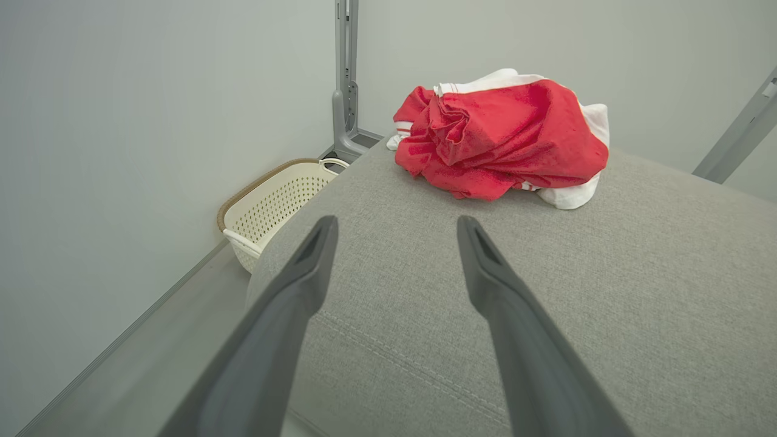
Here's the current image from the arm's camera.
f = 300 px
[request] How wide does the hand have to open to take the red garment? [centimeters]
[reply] The red garment has a width of 11.6 centimetres.
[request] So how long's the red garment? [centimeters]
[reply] Measured along its longest side, the red garment is about 20.3 centimetres.
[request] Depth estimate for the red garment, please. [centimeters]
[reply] In camera coordinates, the red garment has a depth of 27.8 centimetres.
